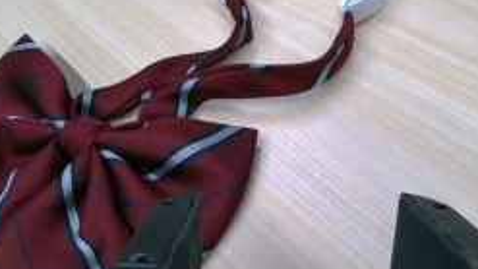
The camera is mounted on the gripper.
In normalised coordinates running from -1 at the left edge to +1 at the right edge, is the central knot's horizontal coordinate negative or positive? negative
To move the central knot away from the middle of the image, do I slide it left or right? left
